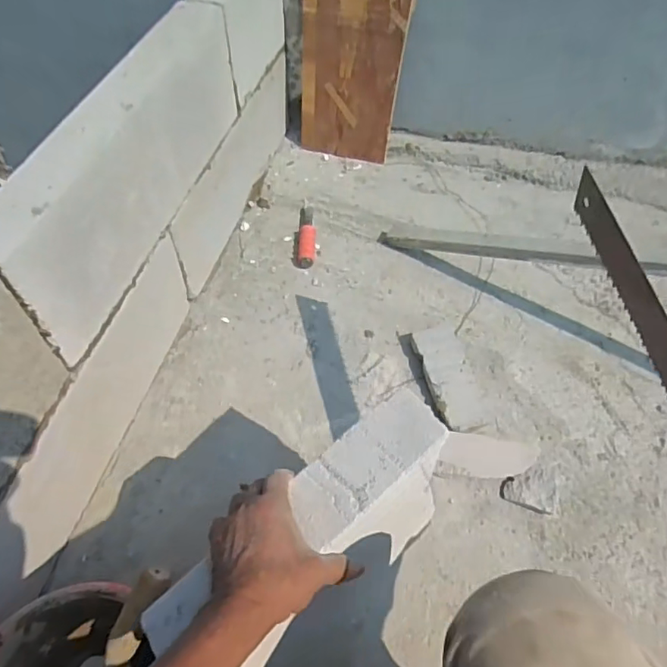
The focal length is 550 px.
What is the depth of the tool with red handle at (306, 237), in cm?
113.4
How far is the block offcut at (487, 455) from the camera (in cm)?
86.9
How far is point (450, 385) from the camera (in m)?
0.924
